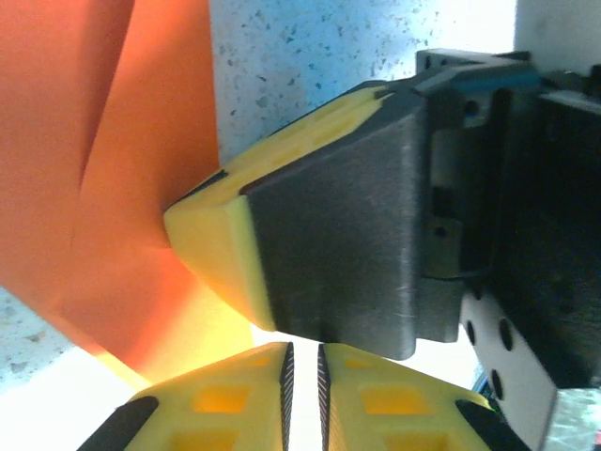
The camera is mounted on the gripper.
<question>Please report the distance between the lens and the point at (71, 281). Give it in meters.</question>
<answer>~0.088 meters</answer>
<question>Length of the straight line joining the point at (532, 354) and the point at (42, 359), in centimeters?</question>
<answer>~10.6 centimeters</answer>
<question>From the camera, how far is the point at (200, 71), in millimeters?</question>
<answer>~101 millimeters</answer>
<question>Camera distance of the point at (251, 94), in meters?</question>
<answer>~0.114 meters</answer>
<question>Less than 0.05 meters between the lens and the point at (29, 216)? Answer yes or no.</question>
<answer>No</answer>
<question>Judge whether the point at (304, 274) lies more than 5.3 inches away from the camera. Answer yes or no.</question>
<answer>No</answer>
